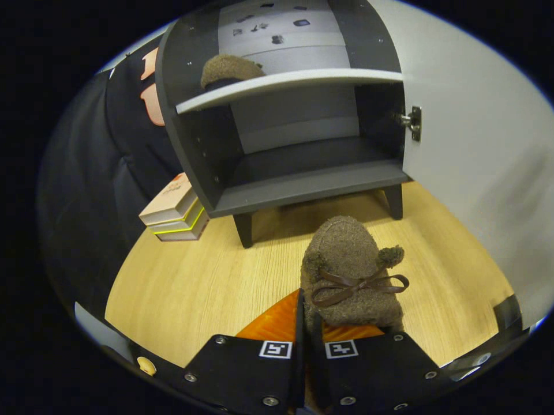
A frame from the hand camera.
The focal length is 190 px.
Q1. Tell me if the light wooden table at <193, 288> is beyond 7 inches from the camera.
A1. yes

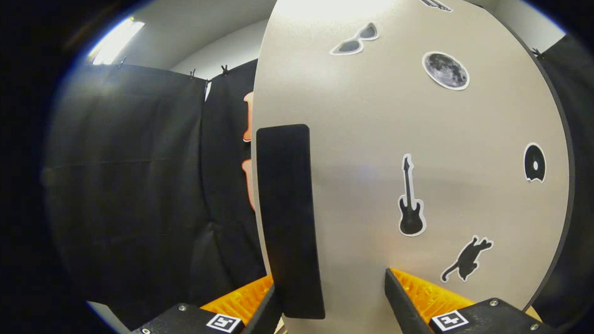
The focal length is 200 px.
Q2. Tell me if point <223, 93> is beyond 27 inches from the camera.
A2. yes

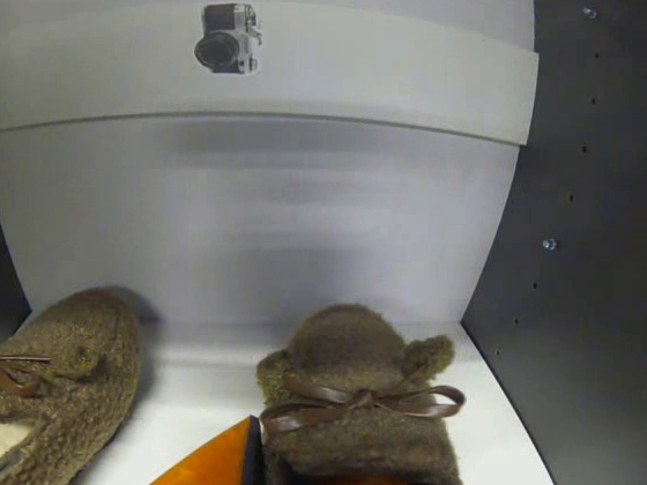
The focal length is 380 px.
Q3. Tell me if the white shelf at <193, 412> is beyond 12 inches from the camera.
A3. no

